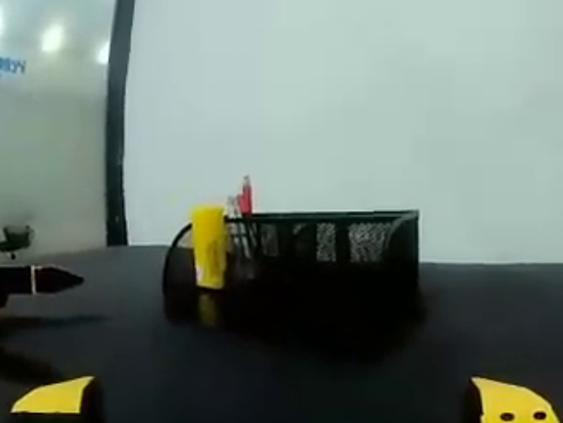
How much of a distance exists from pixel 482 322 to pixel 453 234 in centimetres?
30.6

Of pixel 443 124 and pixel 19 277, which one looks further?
pixel 443 124

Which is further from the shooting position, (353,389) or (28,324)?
(28,324)

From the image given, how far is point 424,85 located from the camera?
0.573 m

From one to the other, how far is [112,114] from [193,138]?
37.3cm

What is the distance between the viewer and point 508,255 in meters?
0.511

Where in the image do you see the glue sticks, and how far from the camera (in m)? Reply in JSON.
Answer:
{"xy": [209, 246], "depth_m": 0.373}

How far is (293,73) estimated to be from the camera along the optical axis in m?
0.713

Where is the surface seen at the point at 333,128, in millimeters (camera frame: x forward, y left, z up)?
(673, -97, 158)

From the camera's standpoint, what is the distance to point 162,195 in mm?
947

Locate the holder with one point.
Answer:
(317, 257)

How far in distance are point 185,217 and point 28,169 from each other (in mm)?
482

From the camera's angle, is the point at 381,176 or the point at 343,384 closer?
the point at 343,384

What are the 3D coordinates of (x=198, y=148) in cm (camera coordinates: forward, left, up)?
(86.7, 20.2, 15.4)

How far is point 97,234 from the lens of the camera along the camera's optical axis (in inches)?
40.04

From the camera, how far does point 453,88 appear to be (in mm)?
545

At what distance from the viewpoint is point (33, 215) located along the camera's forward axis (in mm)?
845

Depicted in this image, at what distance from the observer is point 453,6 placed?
0.526 m

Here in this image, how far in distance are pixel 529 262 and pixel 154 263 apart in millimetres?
679
